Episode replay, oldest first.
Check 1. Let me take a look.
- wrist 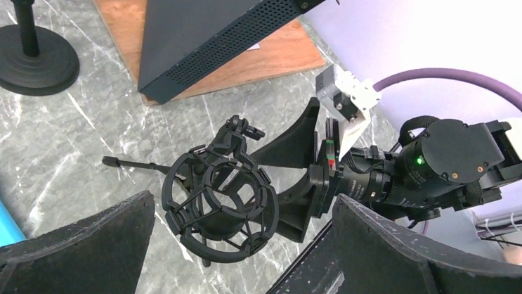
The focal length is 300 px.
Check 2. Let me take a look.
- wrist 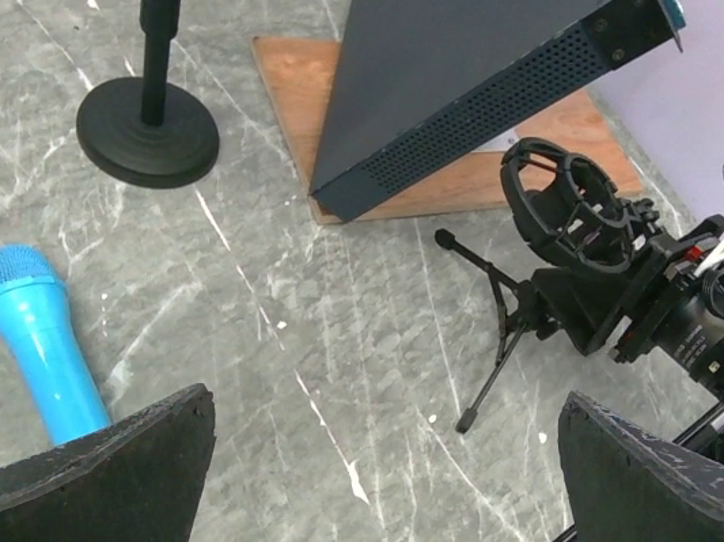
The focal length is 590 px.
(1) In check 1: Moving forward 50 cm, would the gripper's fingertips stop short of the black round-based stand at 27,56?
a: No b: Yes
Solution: a
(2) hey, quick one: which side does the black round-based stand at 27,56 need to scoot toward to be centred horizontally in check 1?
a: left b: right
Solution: b
